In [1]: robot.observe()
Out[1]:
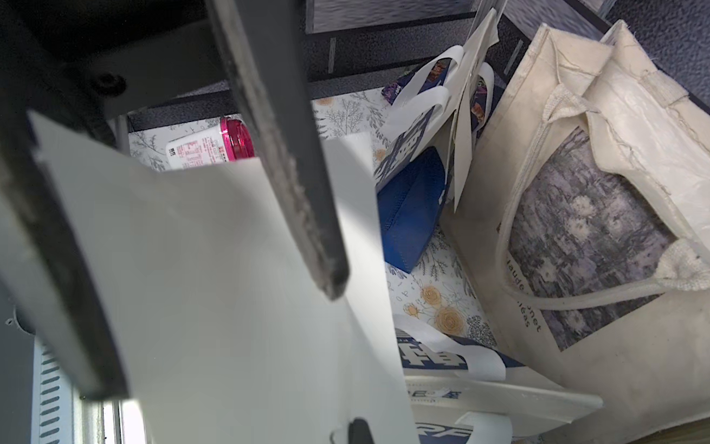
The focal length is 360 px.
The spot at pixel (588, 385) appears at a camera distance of 39.8 cm.
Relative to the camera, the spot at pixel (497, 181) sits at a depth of 50.2 cm.
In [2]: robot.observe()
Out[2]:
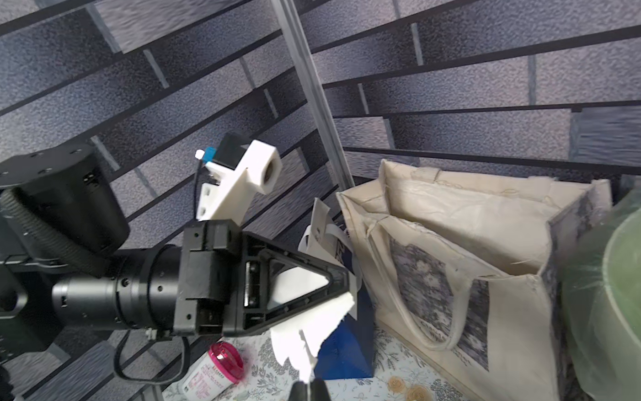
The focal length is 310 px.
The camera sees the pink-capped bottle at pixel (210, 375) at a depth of 60.7 cm.
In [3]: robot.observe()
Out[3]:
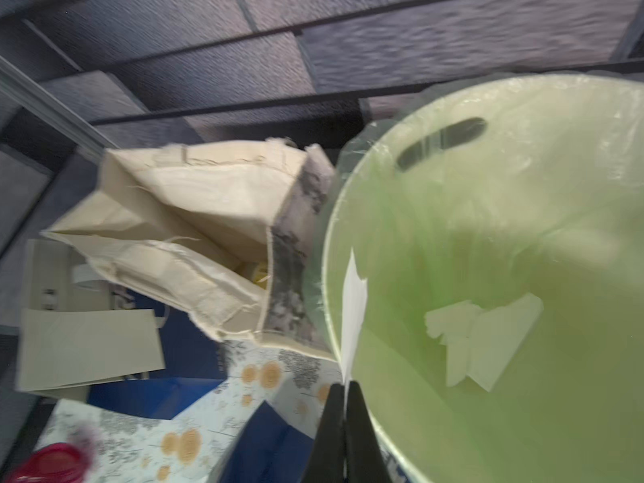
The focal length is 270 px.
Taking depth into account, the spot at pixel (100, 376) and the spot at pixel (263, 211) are 25.2 cm apart.
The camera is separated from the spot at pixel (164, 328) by 42.5 cm.
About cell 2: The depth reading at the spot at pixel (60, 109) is 54.2 cm.
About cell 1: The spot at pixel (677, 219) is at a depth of 30.8 cm.
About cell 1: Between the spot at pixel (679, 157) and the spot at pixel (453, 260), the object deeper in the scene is the spot at pixel (453, 260).
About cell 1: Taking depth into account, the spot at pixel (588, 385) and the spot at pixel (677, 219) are 19.0 cm apart.
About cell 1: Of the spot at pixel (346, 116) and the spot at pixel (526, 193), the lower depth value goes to the spot at pixel (526, 193).
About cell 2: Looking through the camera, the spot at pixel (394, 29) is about 62.2 cm away.
